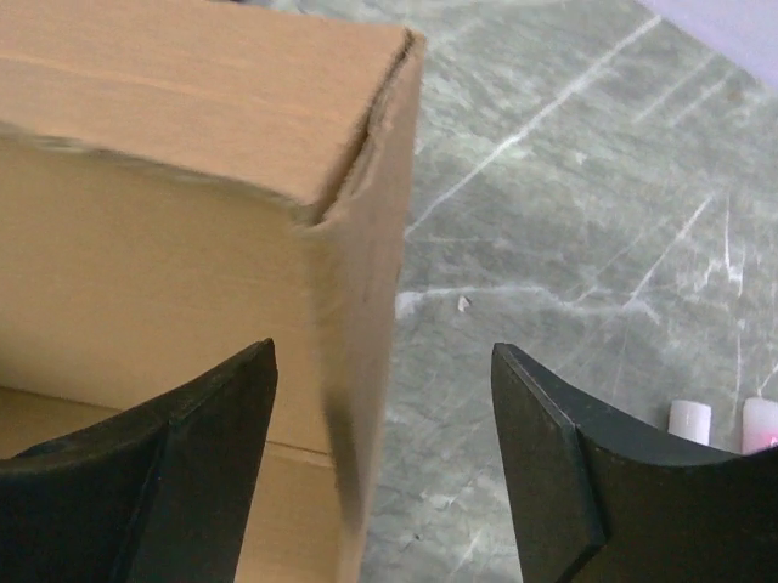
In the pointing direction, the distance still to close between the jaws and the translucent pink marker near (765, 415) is 2.0 inches.
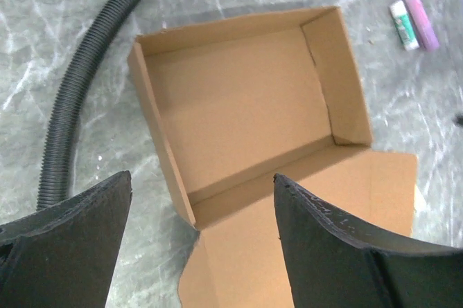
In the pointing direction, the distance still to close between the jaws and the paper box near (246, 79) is 8.8 inches.
